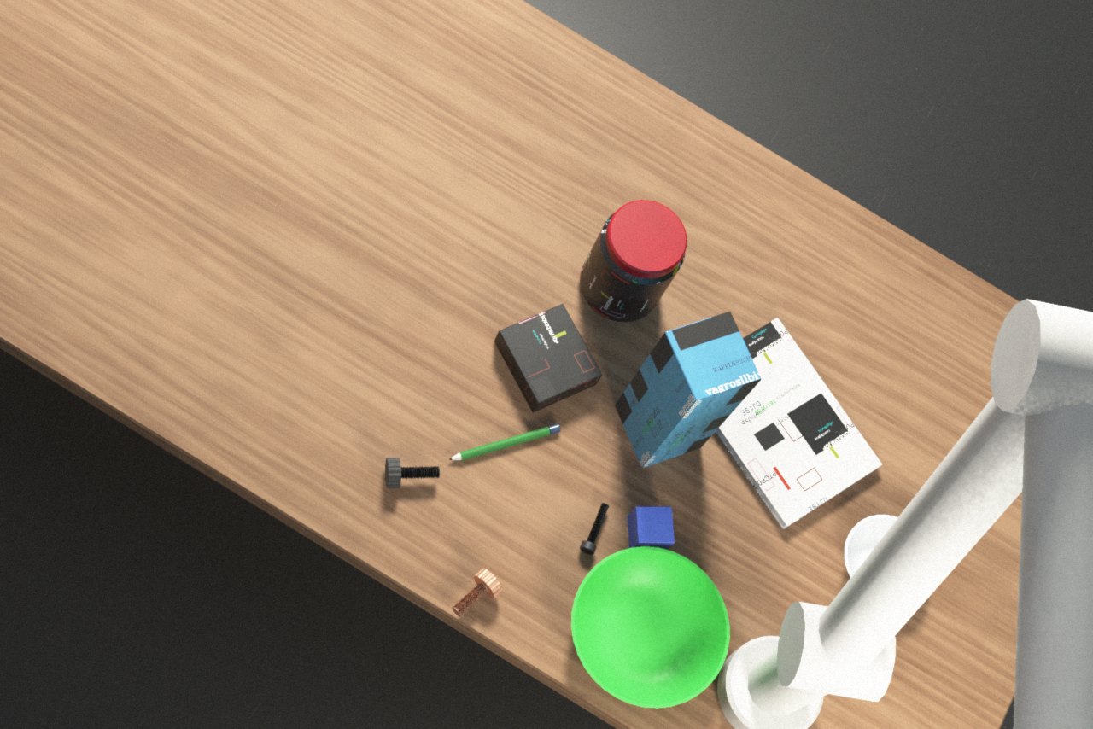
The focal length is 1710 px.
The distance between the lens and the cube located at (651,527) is 1.62 m.
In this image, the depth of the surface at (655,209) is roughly 1.65 m.
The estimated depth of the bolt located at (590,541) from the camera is 1.63 m.
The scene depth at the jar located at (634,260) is 1.62 m.
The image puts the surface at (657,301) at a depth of 1.72 m.
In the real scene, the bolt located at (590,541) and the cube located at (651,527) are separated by 0.06 m, point to point.
